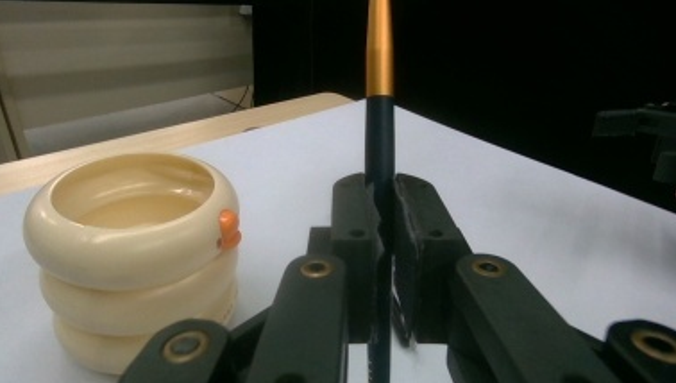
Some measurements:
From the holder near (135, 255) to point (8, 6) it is one hundred forty centimetres.
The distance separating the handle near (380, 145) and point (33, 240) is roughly eighteen centimetres.
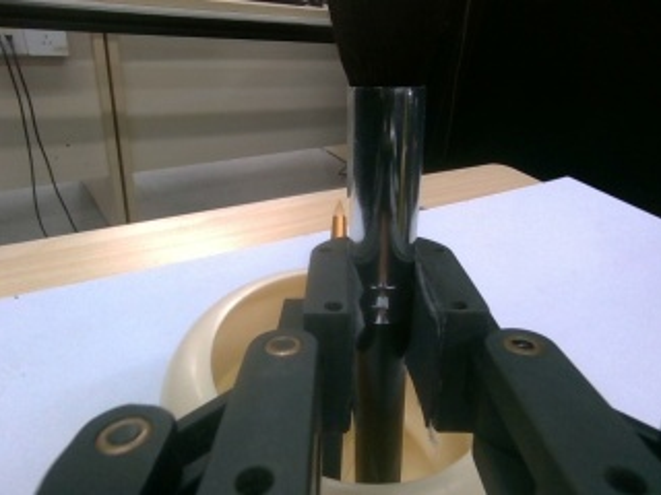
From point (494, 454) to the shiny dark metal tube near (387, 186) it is five centimetres.
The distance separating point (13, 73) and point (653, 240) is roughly one hundred thirty-one centimetres.
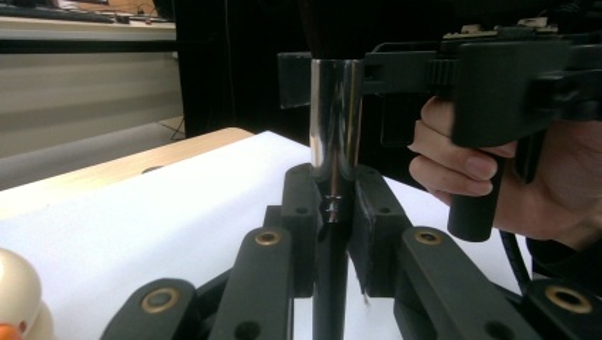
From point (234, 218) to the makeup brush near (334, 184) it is thirty-two centimetres.
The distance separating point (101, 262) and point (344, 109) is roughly thirty-two centimetres.
